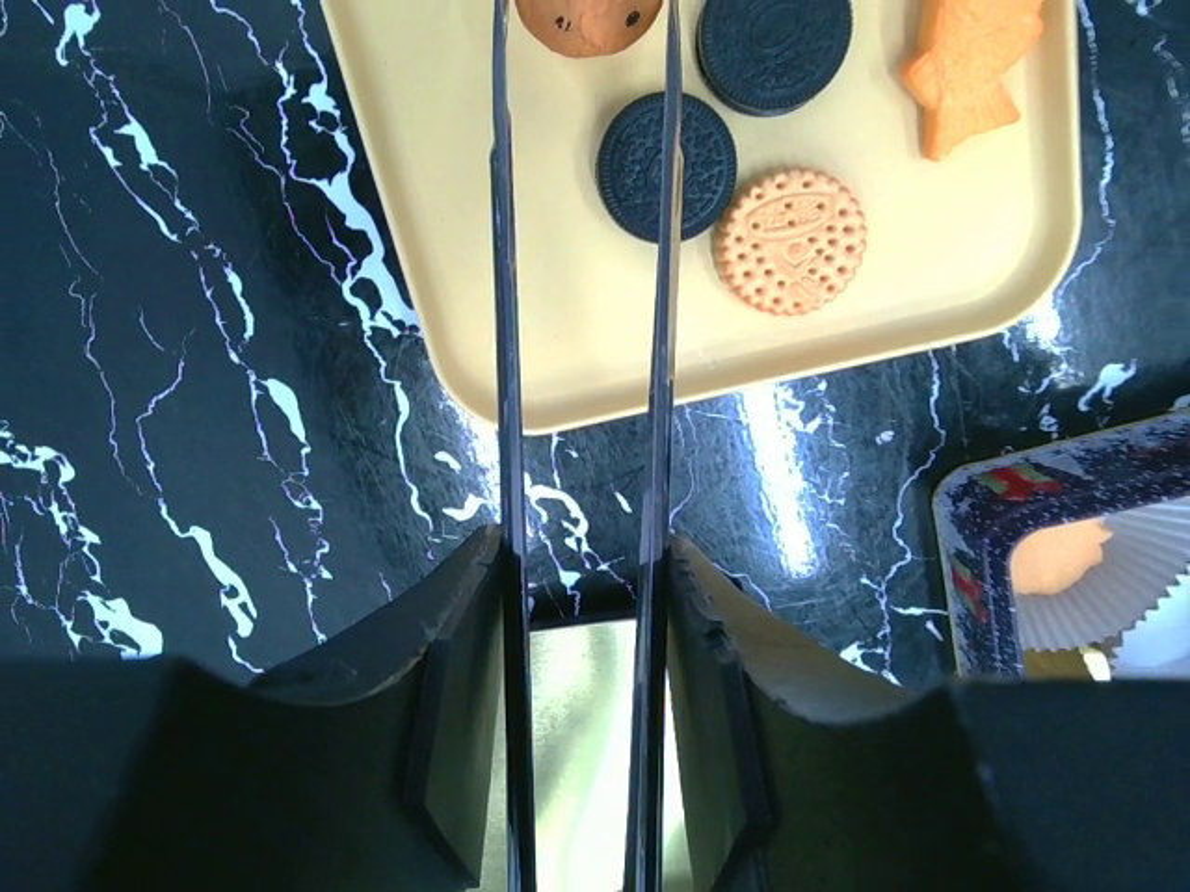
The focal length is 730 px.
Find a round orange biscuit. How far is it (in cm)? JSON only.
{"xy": [791, 238], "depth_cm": 23.6}
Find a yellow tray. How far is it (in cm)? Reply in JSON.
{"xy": [465, 279], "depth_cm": 25.3}
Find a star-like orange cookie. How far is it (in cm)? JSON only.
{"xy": [971, 75], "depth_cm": 21.9}
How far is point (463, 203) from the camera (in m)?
0.24
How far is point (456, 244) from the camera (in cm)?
24.9
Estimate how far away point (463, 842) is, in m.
0.10
